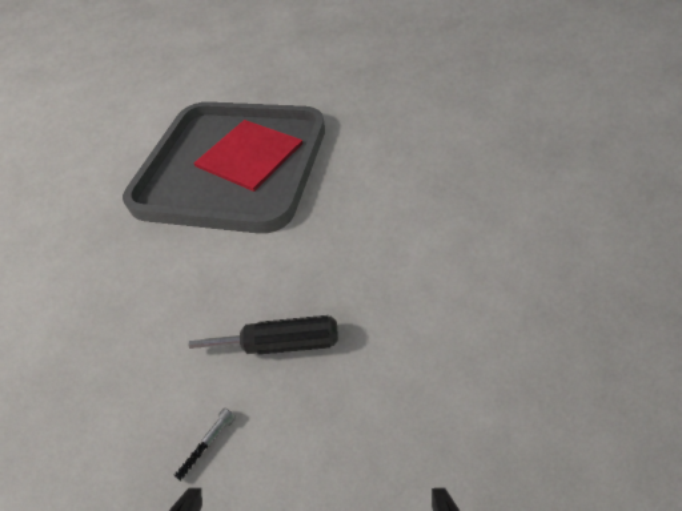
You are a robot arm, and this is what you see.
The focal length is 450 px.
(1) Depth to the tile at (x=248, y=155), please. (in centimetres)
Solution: The camera is 39.6 cm from the tile at (x=248, y=155).
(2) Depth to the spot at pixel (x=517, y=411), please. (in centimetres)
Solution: The camera is 24.7 cm from the spot at pixel (x=517, y=411).
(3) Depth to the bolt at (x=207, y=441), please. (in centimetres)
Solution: The camera is 24.7 cm from the bolt at (x=207, y=441).
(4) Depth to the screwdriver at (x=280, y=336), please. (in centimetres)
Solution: The camera is 26.9 cm from the screwdriver at (x=280, y=336).
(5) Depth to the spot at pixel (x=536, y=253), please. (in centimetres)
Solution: The camera is 31.1 cm from the spot at pixel (x=536, y=253).
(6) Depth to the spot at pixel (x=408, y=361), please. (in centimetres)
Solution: The camera is 27.1 cm from the spot at pixel (x=408, y=361).
